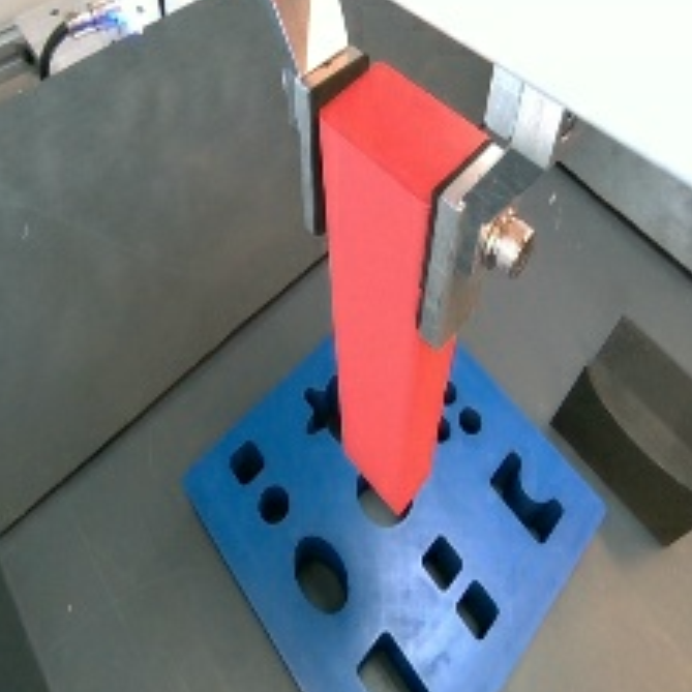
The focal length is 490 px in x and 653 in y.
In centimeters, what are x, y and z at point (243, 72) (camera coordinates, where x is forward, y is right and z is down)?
(44.6, -9.3, -18.7)

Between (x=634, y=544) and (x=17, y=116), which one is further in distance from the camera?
(x=634, y=544)

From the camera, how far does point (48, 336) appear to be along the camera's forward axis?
1.263ft

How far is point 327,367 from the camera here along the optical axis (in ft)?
1.33

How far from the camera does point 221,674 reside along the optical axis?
1.139ft

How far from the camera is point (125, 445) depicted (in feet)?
1.38

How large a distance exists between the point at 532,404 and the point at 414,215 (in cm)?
37.3

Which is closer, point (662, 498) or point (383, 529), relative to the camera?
point (383, 529)

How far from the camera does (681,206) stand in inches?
20.68

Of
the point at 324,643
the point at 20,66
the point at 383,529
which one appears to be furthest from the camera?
the point at 20,66

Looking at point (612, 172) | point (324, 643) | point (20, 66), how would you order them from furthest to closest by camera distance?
point (20, 66), point (612, 172), point (324, 643)

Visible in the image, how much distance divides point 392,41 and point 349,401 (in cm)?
41.5

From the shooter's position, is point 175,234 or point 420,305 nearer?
point 420,305

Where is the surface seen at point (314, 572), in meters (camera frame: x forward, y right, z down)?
(0.379, -0.024, 0.133)

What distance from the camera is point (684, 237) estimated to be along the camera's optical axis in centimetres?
52.7

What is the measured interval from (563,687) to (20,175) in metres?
0.49

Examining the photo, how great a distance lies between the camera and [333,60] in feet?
0.45

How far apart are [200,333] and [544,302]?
34.8 cm

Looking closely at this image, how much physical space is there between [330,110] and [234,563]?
0.27m

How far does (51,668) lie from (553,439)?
16.75 inches

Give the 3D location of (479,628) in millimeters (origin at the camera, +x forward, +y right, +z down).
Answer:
(355, 99, 157)

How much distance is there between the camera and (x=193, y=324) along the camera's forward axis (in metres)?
0.45

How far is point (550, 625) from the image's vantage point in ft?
1.21
